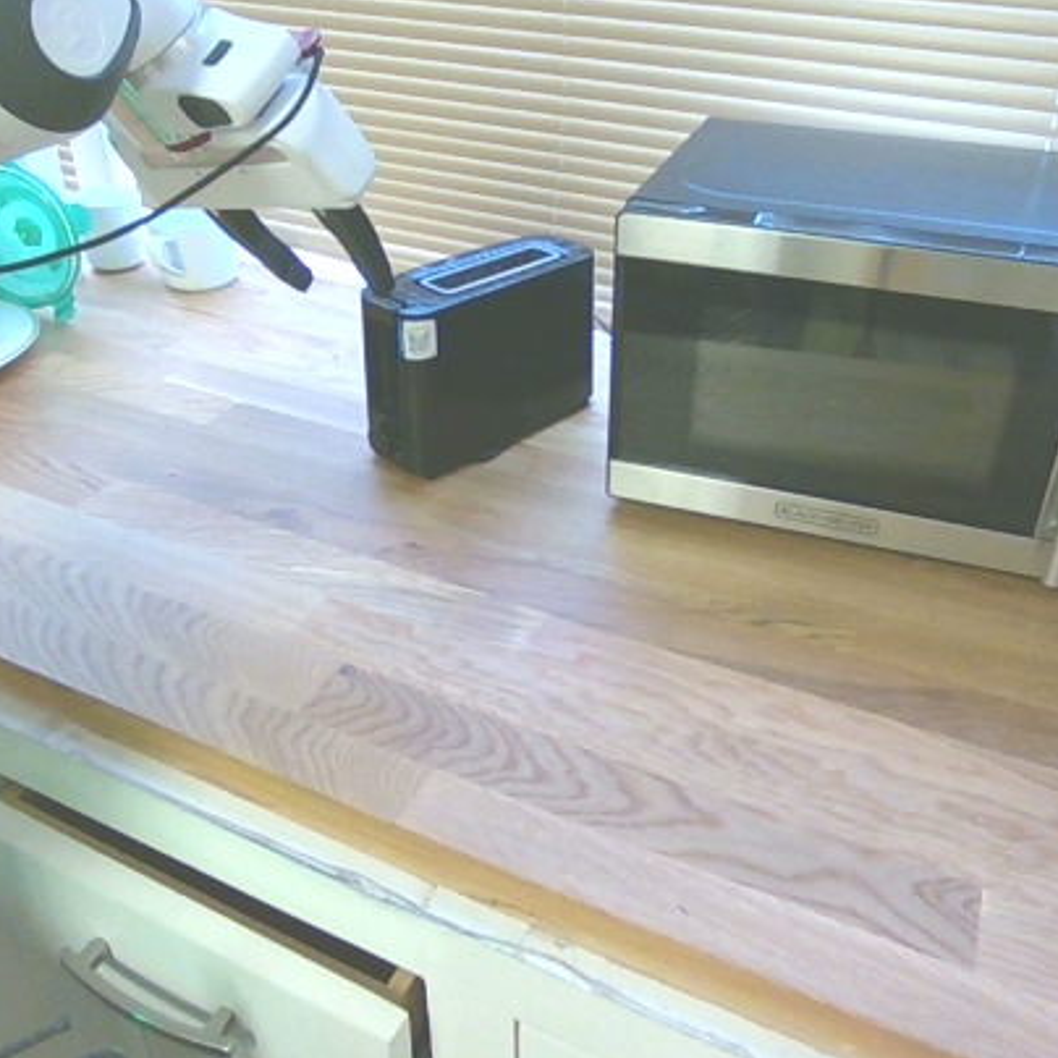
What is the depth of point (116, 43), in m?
0.511
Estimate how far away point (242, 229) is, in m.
0.733
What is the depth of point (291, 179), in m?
0.636
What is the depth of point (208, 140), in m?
0.627
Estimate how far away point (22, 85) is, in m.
0.478
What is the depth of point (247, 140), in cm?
62.5
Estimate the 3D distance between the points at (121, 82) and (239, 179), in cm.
14.4
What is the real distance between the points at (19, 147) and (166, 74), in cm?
9.7
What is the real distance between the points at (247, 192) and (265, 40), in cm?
11.5
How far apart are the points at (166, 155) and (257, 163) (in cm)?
8.6
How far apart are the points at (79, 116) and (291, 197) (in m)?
0.162
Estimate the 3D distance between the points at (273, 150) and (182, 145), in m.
0.059
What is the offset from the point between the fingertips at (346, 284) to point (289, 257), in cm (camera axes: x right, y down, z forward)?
-4.4, -2.0, 0.4
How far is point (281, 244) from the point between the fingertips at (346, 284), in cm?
5.5
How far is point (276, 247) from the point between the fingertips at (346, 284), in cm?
5.7
